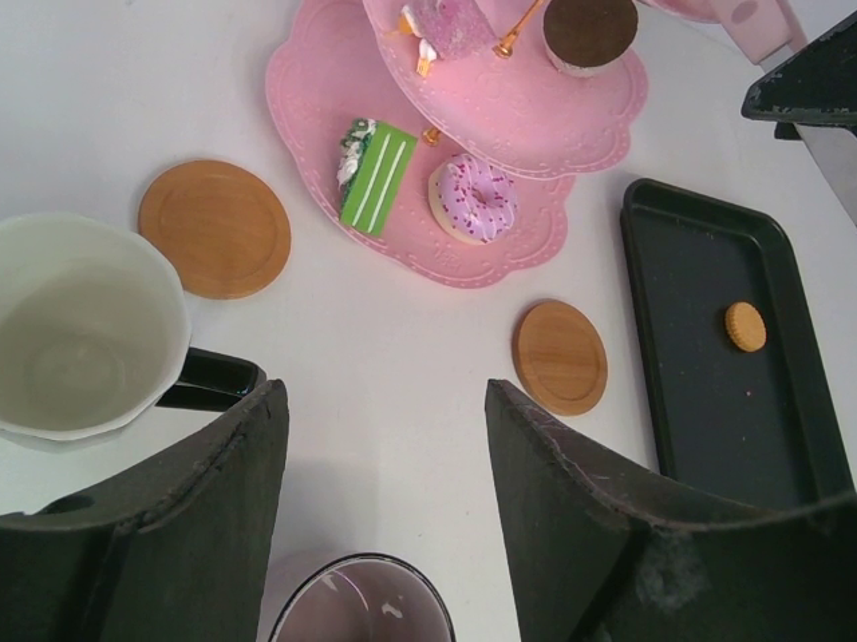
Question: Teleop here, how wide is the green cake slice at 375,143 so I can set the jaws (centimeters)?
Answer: 3.9 cm

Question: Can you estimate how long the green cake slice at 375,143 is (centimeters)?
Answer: 6.8 cm

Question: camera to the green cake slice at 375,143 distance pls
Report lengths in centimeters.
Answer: 36.8 cm

